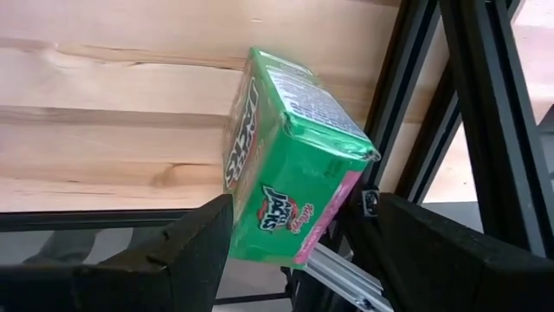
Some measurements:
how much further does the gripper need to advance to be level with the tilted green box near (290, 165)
around 0.7cm
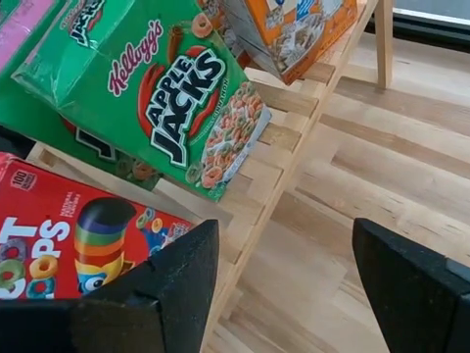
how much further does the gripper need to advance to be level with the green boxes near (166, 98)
around 5.8cm
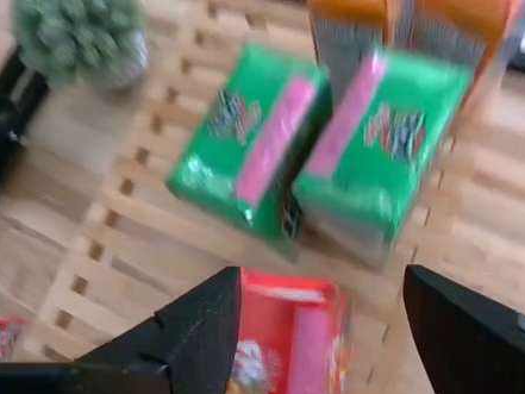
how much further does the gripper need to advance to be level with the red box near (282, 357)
around 0.8cm
